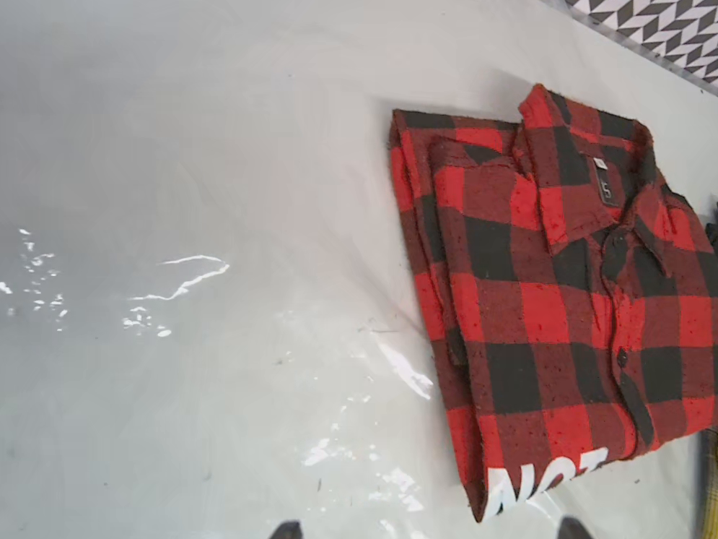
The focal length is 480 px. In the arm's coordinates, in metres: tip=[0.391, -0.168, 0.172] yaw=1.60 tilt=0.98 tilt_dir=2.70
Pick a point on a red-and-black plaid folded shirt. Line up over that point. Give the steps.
Red-and-black plaid folded shirt: pixel (571, 317)
Spot straight below the gripper: (185, 468)
Error right in the image ≈ 0.218 m
Error up in the image ≈ 0.080 m
Image right, in the arm's axes = (cos(yaw), sin(yaw)) = (cos(1.60), sin(1.60)) = (-0.029, 1.000)
Image up, in the arm's axes = (-sin(yaw), cos(yaw)) = (-1.000, -0.029)
Move = error right × image right + error up × image up = 0.218 × (-0.029, 1.000) + 0.080 × (-1.000, -0.029) = (-0.086, 0.216) m
New position = tip + move = (0.391, -0.168) + (-0.086, 0.216) = (0.305, 0.048) m
Length of the move = √((-0.086)² + 0.216²) = 0.232 m
Lined up already (within 0.02 m)? 0.232 ≥ 0.02, so no
